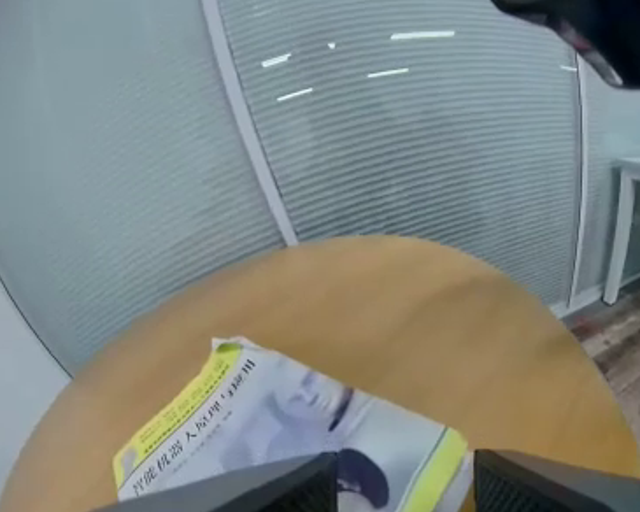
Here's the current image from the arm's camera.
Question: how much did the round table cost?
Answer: can't tell from the photo

Question: What's the camera depth reading for the book at (272, 407)? No need to be exact. Don't use digits.
Answer: one hundred eighty-one millimetres

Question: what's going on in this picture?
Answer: a gripper is reaching over a round wooden-looking table with a white and yellow printed item on it, in front of glass panels with horizontal stripes.

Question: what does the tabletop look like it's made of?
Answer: wood or wood laminate

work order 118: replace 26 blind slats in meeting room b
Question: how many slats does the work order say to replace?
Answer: it says to replace 26 slats.

